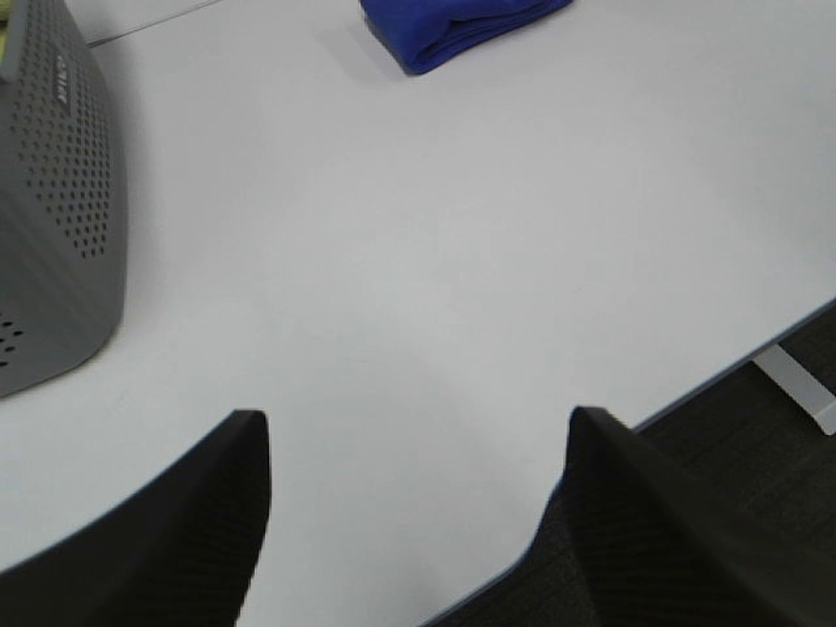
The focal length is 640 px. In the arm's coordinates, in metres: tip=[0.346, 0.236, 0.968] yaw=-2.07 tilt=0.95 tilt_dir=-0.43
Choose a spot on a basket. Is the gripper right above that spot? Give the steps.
Basket: pixel (52, 222)
Going straight down, the gripper lands at: (450, 617)
Offset right in the picture ≈ -0.215 m
Offset up in the picture ≈ 0.189 m
Picture right, in the arm's axes = (cos(yaw), sin(yaw)) = (cos(-2.07), sin(-2.07)) = (-0.479, -0.878)
Picture up, in the arm's axes = (-sin(yaw), cos(yaw)) = (0.878, -0.479)
Move = offset right · picture right + offset up · picture up = -0.215 · (-0.479, -0.878) + 0.189 · (0.878, -0.479) = (0.269, 0.098) m
Goal = tip + move = (0.346, 0.236) + (0.269, 0.098) = (0.615, 0.334) m
Distance to move = √(0.269² + 0.098²) = 0.286 m
Lined up (within 0.02 m)? 0.286 ≥ 0.02, so no
